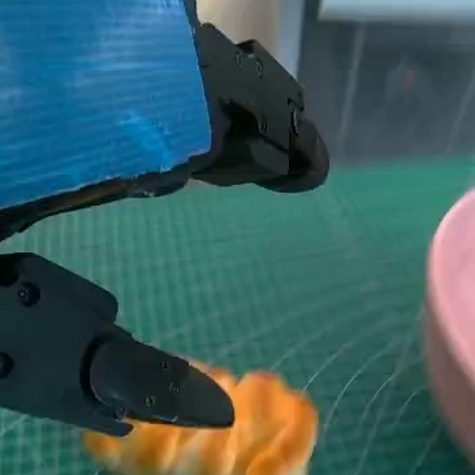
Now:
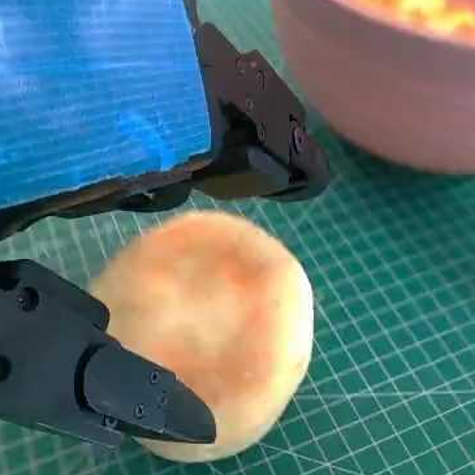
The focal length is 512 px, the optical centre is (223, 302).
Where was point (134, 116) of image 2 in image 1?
moved
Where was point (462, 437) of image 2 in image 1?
out of view
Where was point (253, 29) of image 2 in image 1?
[390, 282]
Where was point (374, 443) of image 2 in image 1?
out of view
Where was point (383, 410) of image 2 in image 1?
out of view
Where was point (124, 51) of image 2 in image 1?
moved
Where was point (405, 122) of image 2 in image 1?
out of view
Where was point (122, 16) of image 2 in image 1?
moved
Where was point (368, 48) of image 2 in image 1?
out of view
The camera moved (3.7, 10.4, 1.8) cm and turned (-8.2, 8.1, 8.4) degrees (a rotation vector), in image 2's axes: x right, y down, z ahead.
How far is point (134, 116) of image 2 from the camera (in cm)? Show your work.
In image 1: it moved, so can't triangulate
Estimated depth ~ 6.7 cm
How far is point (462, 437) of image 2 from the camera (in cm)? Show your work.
In image 1: out of view, so can't triangulate
Estimated depth ~ 18.6 cm
